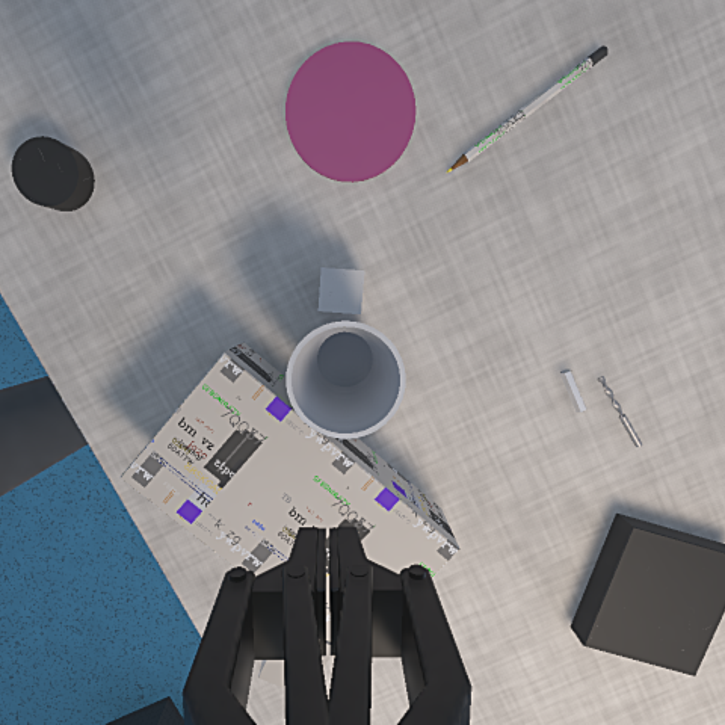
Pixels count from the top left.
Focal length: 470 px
From the end effector's own viewpoint, up or down to point at the cup?
1. up
2. down
Answer:
1
What two moves in the plane normal to the approach direction would put the TCP in line with the coaster at 351,112?
1. right 1 inch; down 8 inches
2. right 1 inch; up 8 inches
Answer:
2
State the lateral offset of the driver bit at 573,390 with respect to the gripper tips.
1. left 7 inches
2. right 7 inches
Answer:
2
Compute the lateral displacement of the pencil from the center of the fingertips.
1. left 5 inches
2. right 5 inches
Answer:
2
From the wrist camera view, how far is the cap at 53,174 from the fingertips?
1. 6 inches
2. 3 inches
3. 12 inches
Answer:
3
State the gripper-frame displacement from the fingertips to the cube at 340,290.
1. right 0 inches; down 3 inches; forward 7 inches
2. right 0 inches; up 3 inches; forward 7 inches
Answer:
2
